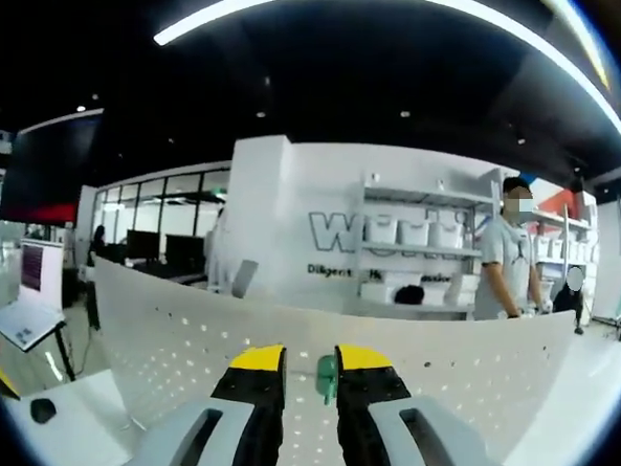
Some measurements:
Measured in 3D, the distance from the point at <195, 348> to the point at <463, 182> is 3.11 metres.
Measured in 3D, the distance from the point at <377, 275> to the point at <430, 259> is 0.70 metres.
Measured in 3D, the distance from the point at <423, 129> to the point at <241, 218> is 2.47 metres.
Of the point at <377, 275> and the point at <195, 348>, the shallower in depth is the point at <195, 348>.
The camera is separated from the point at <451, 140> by 2.20 metres.
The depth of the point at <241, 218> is 2.64 metres.
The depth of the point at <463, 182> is 2.34 metres.
